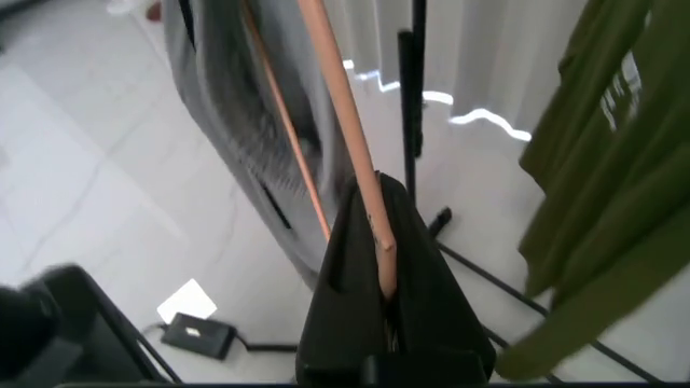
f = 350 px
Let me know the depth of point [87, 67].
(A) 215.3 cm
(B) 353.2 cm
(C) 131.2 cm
A
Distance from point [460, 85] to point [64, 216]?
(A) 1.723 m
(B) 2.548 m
A
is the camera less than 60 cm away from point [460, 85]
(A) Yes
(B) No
B
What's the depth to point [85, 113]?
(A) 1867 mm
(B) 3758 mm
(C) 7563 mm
A
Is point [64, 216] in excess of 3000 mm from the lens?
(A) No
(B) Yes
A
